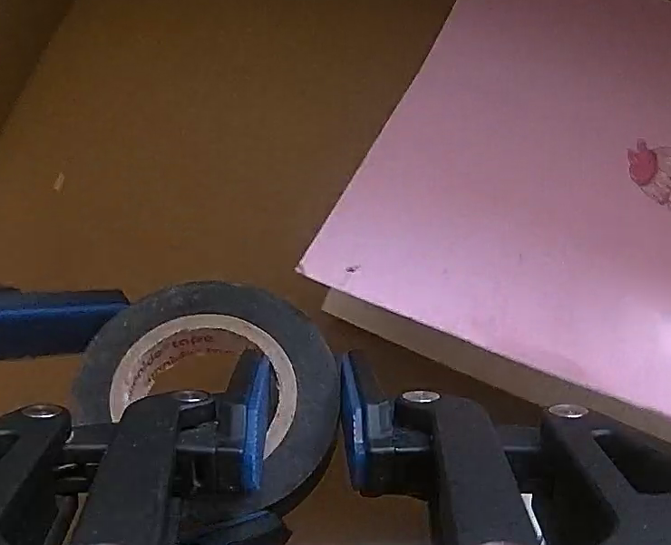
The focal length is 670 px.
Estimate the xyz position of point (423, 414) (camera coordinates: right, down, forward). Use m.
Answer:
(0.013, 0.021, 0.098)

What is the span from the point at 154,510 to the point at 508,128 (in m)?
0.14

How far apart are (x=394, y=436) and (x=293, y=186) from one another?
0.12 meters

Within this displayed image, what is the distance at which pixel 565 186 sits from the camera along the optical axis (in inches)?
6.39

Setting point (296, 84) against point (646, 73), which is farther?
point (296, 84)

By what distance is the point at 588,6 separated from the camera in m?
0.18

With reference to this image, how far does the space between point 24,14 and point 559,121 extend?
0.683 ft

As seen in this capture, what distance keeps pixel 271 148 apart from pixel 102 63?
0.269 feet

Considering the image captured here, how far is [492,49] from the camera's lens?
180 mm

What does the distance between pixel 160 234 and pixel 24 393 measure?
3.17 inches

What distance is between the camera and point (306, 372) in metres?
0.13

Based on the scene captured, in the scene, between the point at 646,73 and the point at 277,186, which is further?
the point at 277,186

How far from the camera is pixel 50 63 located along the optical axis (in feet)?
0.79

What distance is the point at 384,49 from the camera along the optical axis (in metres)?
0.20

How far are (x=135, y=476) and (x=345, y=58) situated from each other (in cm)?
16.5

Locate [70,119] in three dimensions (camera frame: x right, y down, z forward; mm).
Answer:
(-99, -56, 231)

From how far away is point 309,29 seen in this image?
8.41 inches

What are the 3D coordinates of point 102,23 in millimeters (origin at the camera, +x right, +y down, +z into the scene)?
(-91, -96, 237)

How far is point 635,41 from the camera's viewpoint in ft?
0.56

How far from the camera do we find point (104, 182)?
0.22 metres
